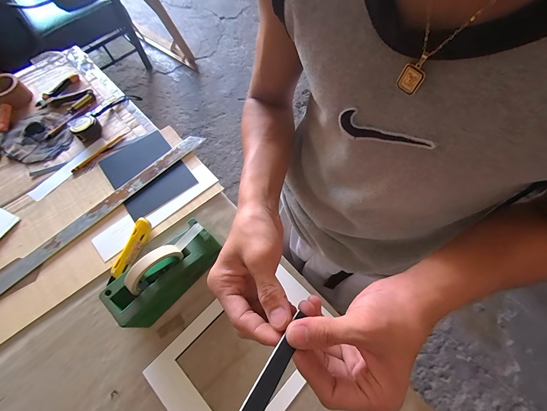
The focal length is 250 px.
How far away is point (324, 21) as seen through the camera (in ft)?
0.586

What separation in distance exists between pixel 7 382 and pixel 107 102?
68.4cm

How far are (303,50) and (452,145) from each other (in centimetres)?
14.0

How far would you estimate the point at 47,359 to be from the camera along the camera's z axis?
1.460 feet

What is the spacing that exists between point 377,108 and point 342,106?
3.1cm

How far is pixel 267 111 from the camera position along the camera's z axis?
33.8cm

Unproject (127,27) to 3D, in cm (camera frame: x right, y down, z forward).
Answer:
(-100.7, -122.7, 169.3)

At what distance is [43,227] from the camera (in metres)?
0.549

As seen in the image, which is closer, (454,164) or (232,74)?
(454,164)

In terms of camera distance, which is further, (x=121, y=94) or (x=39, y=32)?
(x=39, y=32)

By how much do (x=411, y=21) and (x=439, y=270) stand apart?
0.188 m

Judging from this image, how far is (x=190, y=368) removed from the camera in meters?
0.441

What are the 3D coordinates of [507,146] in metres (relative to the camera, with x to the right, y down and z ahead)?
(0.147, -0.037, 0.155)

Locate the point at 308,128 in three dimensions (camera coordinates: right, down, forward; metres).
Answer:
(0.049, -0.108, 0.344)

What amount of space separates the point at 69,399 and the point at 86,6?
6.383 feet

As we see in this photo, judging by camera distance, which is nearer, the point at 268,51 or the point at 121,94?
the point at 268,51

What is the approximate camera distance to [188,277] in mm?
462

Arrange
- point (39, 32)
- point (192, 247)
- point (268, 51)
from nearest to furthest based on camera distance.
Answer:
point (268, 51)
point (192, 247)
point (39, 32)

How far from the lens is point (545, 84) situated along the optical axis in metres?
0.126

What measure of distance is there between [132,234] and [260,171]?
1.261 ft

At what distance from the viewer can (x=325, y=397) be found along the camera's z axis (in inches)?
6.51

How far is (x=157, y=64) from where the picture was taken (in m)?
1.984

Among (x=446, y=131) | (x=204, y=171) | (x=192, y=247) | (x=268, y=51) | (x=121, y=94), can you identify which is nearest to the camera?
(x=446, y=131)
